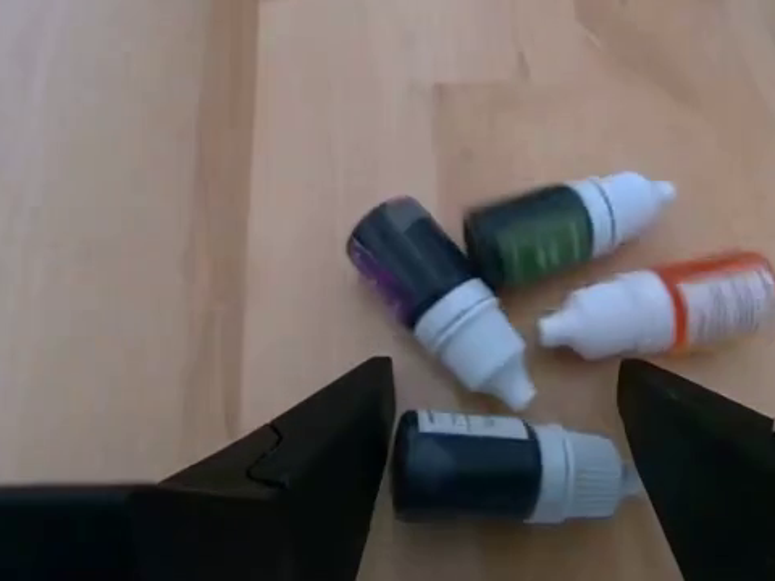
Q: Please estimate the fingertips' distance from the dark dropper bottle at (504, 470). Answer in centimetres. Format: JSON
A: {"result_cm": 2.2}
